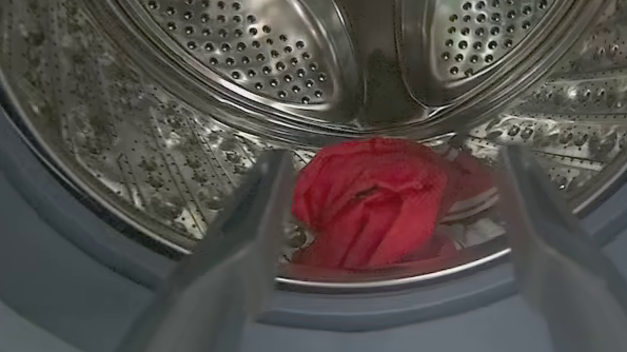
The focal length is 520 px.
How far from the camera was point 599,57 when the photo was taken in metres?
0.449

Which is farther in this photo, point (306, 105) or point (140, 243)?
point (306, 105)

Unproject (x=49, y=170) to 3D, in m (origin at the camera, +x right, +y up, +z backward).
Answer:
(-0.124, 0.003, -0.269)

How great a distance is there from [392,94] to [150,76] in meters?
0.254

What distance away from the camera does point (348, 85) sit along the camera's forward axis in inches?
22.91

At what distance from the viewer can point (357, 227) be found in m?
0.404

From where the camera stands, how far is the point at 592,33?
0.470 meters

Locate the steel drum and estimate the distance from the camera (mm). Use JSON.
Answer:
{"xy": [210, 7], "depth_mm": 546}

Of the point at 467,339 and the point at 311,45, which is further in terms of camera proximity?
the point at 311,45

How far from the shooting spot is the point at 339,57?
55.8 cm

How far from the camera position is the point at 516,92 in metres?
0.539

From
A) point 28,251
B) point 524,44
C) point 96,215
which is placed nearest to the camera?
point 28,251

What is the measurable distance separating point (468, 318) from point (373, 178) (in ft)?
0.476

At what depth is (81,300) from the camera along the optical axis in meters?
0.247

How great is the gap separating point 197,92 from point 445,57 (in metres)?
0.275

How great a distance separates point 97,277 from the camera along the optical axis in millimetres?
264

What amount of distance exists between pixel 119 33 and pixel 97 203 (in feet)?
1.033

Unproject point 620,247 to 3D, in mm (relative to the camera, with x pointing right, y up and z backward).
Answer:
(147, -36, -234)
